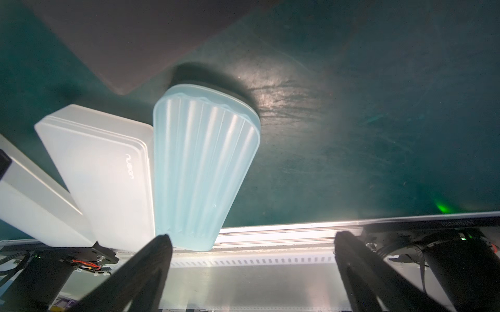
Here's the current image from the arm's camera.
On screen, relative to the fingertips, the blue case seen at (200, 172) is higher.
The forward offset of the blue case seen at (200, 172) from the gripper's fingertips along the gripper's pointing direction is 6.0 centimeters.
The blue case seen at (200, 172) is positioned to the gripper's left.
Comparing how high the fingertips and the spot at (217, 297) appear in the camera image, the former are higher.
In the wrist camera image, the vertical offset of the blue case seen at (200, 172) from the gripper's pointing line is 0.6 centimeters up.
